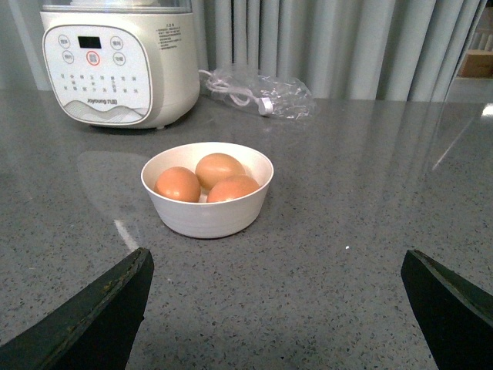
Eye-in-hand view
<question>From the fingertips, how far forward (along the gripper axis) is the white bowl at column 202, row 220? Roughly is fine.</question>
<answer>5 inches</answer>
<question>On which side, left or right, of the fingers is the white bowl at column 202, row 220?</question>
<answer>left</answer>
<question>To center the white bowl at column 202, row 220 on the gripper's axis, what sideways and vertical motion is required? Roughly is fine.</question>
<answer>left: 2 inches; down: 3 inches</answer>
